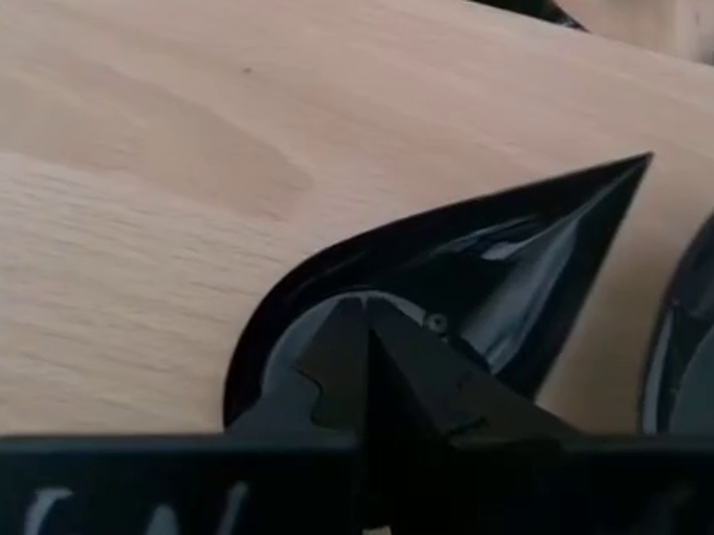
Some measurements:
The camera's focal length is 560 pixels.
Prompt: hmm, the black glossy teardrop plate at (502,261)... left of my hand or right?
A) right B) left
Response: A

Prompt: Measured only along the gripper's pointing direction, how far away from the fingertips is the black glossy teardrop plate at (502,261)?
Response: 0.012 meters

